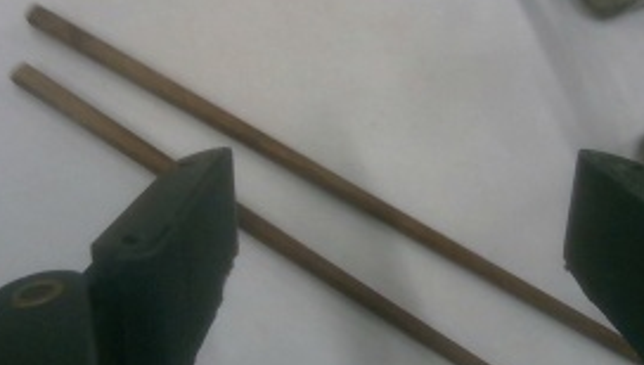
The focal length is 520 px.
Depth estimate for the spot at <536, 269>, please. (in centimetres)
~16.5 centimetres
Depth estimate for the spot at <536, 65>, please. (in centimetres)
~17.9 centimetres
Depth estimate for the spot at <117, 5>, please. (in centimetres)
~16.6 centimetres
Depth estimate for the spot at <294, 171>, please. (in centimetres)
~16.2 centimetres
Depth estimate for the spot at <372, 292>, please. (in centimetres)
~15.7 centimetres
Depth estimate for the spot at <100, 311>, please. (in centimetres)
~6.8 centimetres
